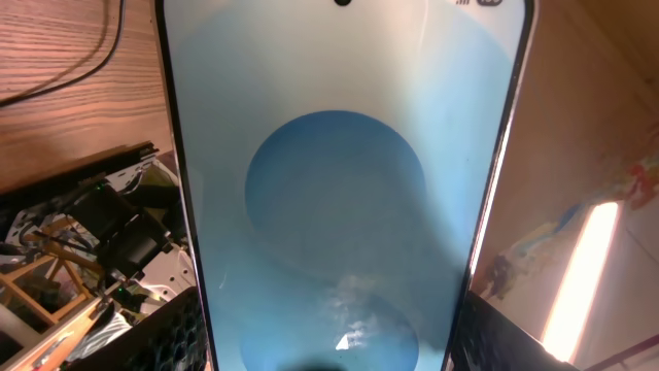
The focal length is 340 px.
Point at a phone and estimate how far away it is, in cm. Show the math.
Location: (342, 97)
Endpoints: (182, 185), (494, 185)
Size in pixels = 494 - 182 = 312 px
Actual size ≈ 6.9 cm
Distance = focal length * actual size / size in pixels = 340 * 6.9 / 312 = 7.5 cm
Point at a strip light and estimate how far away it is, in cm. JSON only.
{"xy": [575, 297], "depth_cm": 161.3}
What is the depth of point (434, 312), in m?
0.088
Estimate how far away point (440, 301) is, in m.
0.086
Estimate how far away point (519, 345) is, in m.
0.062
